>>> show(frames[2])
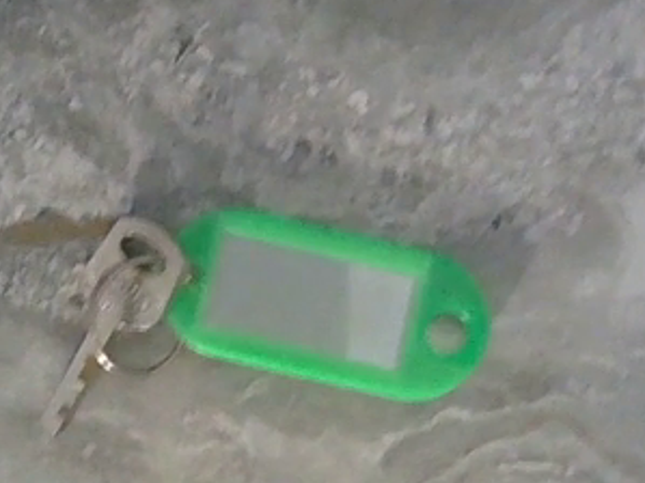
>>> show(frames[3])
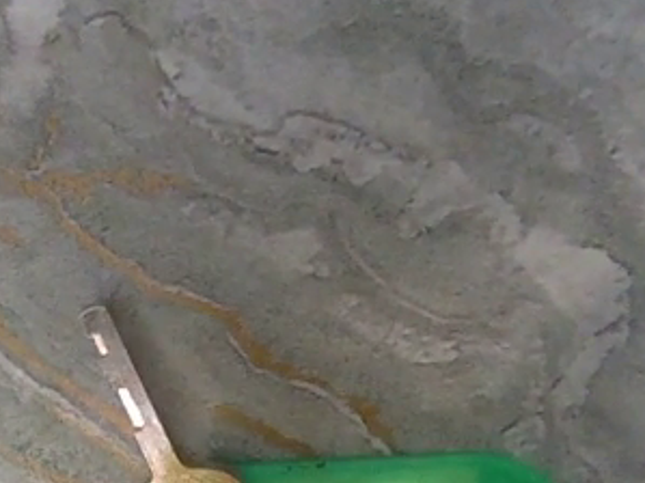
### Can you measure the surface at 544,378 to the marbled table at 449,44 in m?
0.035 metres

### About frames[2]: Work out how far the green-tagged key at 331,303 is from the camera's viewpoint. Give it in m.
0.126 metres

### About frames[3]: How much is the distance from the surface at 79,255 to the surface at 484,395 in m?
0.046 metres

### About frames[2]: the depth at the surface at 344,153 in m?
0.125 metres

